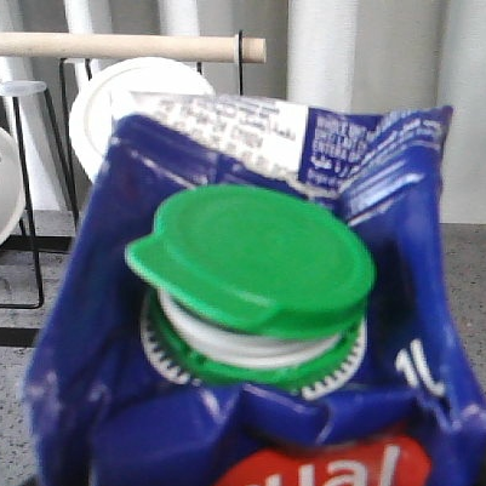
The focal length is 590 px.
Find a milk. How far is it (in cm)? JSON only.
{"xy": [261, 401], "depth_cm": 6.7}
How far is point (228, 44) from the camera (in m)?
0.334
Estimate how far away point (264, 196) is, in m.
0.091
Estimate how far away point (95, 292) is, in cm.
7.3
